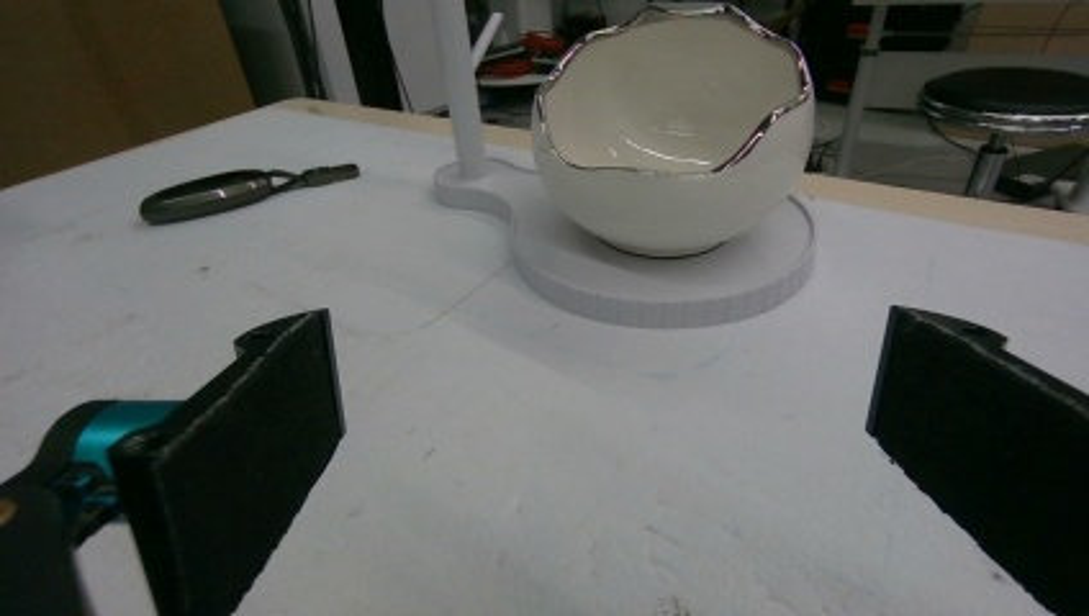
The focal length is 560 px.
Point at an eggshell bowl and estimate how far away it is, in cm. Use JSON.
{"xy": [674, 98], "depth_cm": 30.1}
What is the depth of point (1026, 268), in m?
0.271
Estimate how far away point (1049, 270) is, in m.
0.267
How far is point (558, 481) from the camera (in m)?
0.191
